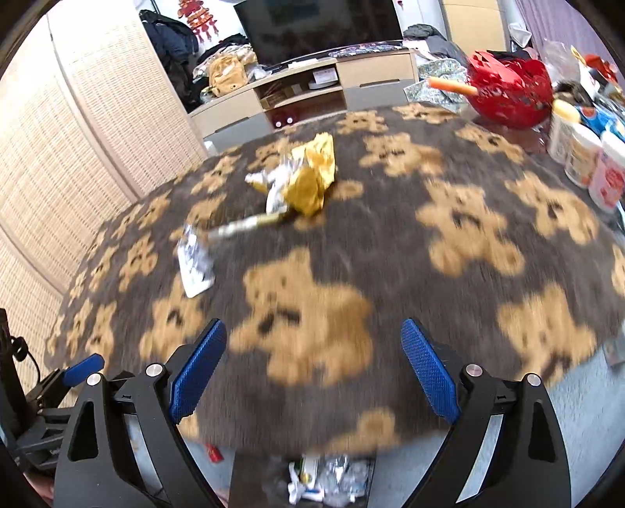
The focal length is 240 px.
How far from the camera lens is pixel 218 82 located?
1.134 m

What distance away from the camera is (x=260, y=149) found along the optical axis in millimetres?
434

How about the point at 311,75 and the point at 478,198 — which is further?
the point at 311,75

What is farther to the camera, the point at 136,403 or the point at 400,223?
the point at 400,223

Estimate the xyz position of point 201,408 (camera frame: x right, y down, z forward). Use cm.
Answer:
(-9.0, 12.4, 15.2)

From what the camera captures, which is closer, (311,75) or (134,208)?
(134,208)

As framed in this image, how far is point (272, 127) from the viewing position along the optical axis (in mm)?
1408

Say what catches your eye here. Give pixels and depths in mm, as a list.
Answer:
- flat silver wrapper [194, 263]: 247 mm
- bear-print blanket [391, 242]: 201 mm
- crumpled gold wrapper [315, 178]: 231 mm

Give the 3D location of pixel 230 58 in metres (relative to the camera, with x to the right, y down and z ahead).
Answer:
(-0.526, -1.287, 1.095)

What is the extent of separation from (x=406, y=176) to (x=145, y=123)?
3.234ft

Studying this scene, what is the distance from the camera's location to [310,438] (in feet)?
0.409

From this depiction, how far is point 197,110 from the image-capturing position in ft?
4.014

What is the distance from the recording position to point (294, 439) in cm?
12.7

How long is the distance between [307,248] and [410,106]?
413 mm

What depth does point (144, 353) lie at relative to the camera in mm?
204

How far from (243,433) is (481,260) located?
22.8cm

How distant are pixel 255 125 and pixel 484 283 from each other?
1556 millimetres

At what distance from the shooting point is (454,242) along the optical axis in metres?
0.179
